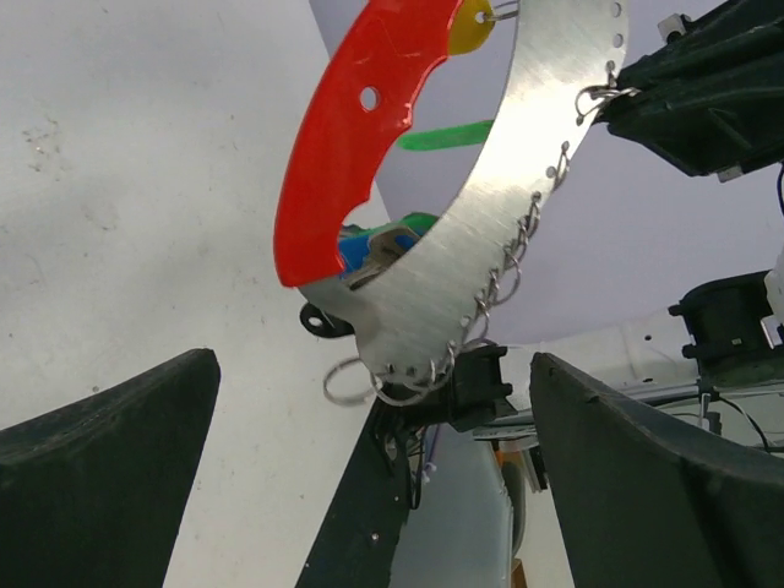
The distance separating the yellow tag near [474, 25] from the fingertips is 100 millimetres.
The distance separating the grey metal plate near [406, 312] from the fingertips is 30 millimetres.
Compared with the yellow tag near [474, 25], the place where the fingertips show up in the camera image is lower.
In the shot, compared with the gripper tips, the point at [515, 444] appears lower.
